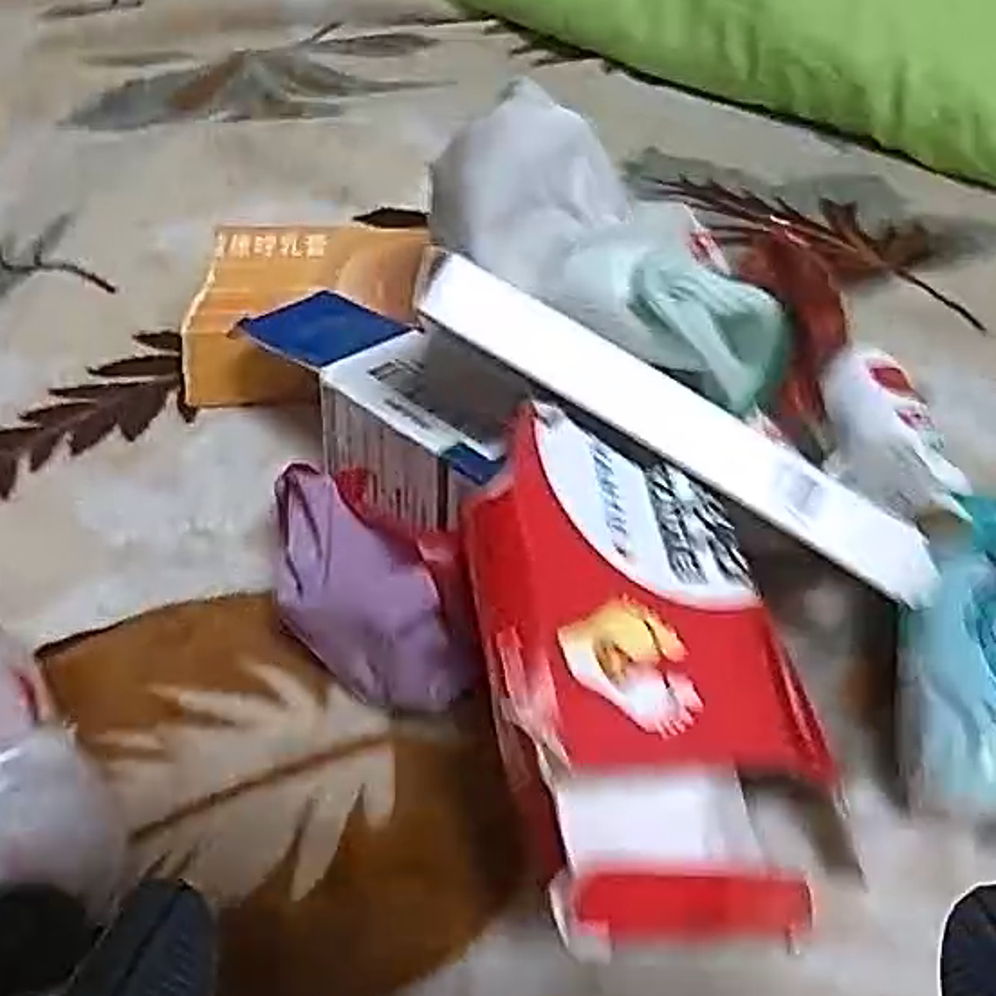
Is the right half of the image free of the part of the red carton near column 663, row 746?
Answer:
No
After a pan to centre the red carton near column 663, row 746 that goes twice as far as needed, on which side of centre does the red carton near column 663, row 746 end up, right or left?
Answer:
Left
